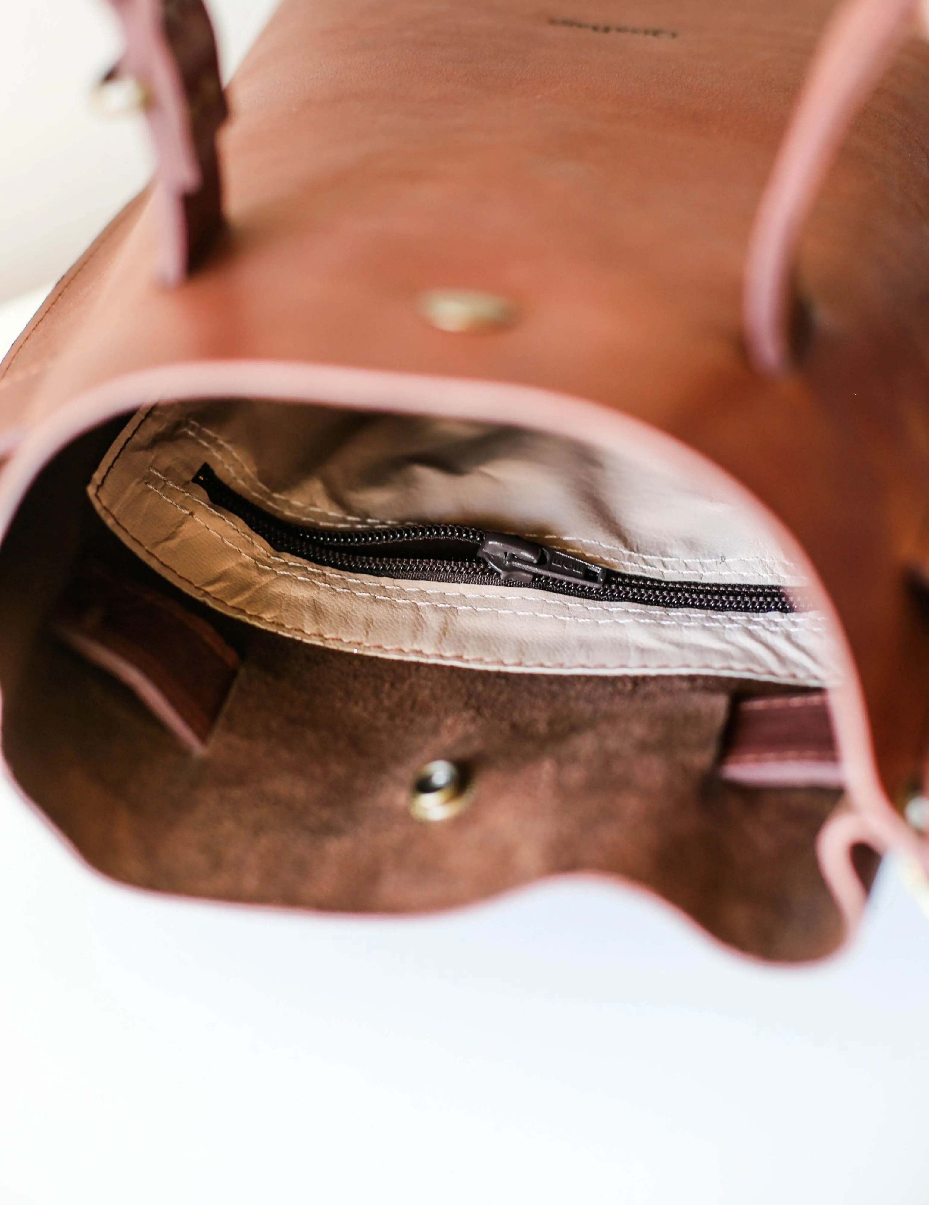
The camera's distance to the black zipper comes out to 41.1cm.
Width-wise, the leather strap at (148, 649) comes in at 2.1cm.
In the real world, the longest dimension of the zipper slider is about 3.1cm.
